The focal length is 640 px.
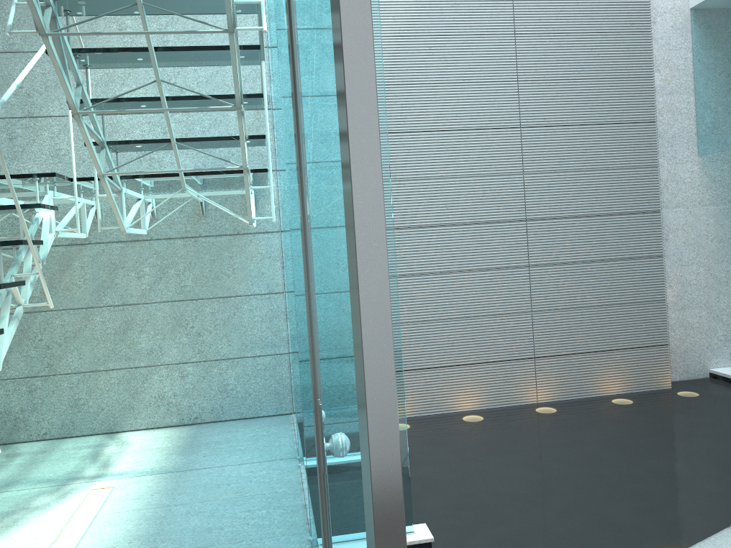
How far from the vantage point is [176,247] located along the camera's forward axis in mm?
4097

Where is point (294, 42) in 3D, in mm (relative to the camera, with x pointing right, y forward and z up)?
(-143, 1267, 465)

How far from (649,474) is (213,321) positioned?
266 cm

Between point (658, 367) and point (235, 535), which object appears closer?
point (235, 535)

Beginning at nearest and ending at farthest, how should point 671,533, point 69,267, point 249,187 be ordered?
point 671,533 → point 249,187 → point 69,267

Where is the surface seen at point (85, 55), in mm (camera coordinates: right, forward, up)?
(-1116, 2509, 872)

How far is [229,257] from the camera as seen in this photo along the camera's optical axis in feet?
13.6

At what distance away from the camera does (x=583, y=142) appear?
14.1ft

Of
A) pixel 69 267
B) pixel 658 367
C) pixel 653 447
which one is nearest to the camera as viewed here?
pixel 653 447

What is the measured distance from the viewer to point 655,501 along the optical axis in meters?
2.73

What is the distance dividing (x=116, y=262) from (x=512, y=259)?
8.45 ft

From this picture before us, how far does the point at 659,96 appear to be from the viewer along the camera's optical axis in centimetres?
458

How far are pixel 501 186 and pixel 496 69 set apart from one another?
777mm

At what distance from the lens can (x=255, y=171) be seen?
3.30 metres

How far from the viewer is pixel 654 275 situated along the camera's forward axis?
4427 mm

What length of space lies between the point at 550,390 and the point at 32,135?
373 cm

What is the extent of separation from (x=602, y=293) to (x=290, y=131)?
3217 mm

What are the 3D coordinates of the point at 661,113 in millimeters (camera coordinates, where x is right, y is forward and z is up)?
(2147, 4589, 1166)

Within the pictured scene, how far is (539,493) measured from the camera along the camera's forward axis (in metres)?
2.89

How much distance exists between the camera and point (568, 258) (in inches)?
170

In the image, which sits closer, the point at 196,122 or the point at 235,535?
the point at 235,535

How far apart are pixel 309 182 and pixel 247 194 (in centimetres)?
199

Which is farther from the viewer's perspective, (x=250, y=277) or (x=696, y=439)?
(x=250, y=277)
